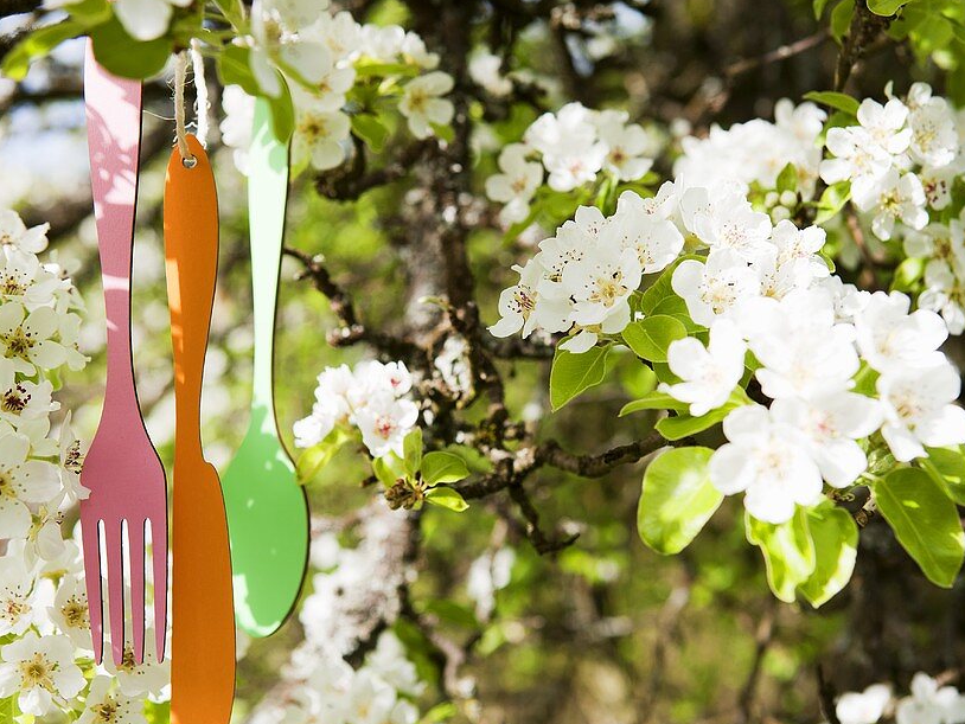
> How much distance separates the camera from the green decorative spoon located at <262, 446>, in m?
0.323 m
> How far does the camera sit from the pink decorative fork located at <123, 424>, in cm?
31.1 cm
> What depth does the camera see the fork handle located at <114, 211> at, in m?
0.311 m
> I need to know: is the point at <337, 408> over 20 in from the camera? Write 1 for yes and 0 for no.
0
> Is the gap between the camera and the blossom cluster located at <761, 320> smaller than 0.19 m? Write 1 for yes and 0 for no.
0
